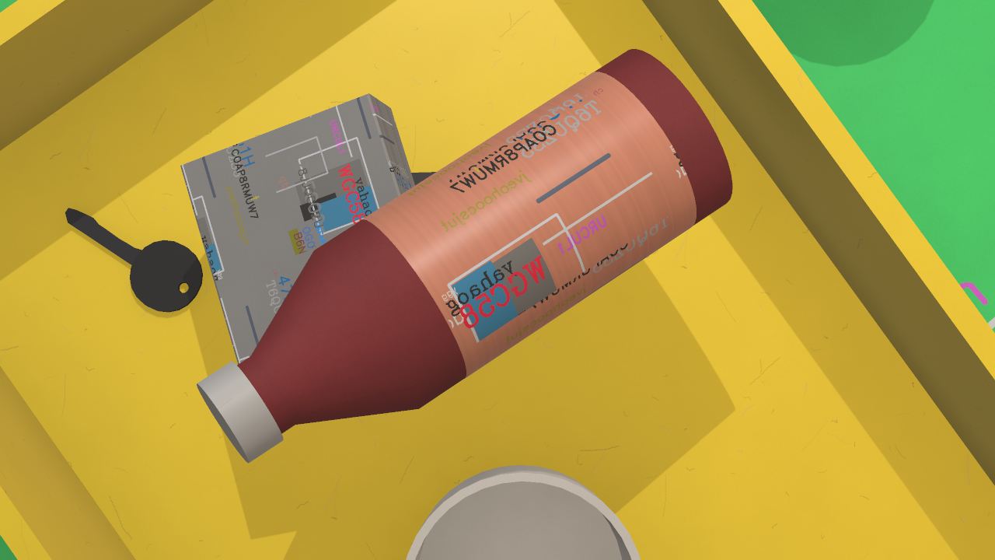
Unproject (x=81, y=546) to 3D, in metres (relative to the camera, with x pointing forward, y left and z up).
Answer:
(0.705, 0.144, -0.092)

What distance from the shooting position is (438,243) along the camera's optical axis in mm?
632

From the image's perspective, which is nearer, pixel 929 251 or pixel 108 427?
pixel 929 251

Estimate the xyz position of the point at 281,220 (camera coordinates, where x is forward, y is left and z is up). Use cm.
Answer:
(70.5, 7.5, 2.1)

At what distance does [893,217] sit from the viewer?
0.66m

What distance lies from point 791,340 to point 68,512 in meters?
0.28

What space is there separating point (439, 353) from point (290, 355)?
46 millimetres

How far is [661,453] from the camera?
0.78 m

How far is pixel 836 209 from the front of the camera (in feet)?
2.33

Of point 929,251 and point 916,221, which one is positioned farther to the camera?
point 916,221

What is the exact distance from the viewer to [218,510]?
30.46 inches

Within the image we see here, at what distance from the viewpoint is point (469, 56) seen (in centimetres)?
78.4

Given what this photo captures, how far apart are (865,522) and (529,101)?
0.674 feet

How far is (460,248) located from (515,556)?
17.9 cm

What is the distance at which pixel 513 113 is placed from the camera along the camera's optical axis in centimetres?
78.3

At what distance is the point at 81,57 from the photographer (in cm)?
73.9
